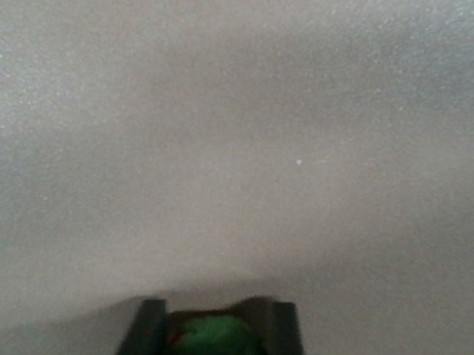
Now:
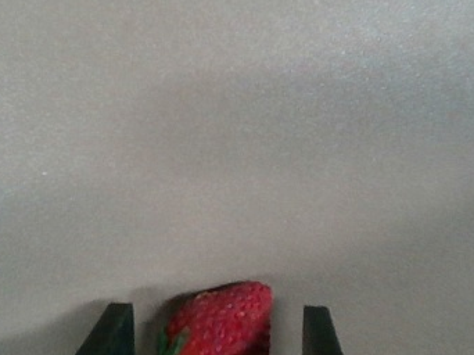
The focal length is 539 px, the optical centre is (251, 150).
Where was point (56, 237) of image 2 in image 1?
[410, 174]
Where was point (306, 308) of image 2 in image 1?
on the gripper
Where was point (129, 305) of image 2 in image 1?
on the gripper
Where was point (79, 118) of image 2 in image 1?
[442, 55]
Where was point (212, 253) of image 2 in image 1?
out of view
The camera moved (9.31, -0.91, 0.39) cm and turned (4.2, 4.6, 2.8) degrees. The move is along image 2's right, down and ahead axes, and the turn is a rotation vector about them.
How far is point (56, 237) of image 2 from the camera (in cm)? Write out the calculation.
Match in image 1: (410, 174)
Lens distortion: small
With the camera's turn undone = (410, 174) rotated by (-4.2, -4.6, -2.8) degrees = (367, 206)
Parallax in x = 367 - 56 = 311 px
Pixels from centre = 367 - 251 = 116 px
Depth = (focal length * move right - pixels from centre * move ahead) / parallax = (539 * 9.31 - 116 * 0.39) / 311 = (5018.09 - 45.24) / 311 = 4972.85 / 311 = 16.0 cm
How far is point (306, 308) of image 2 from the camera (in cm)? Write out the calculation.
Match in image 1: it moves with the camera, so can't triangulate
Estimated depth ≈ 15.5 cm
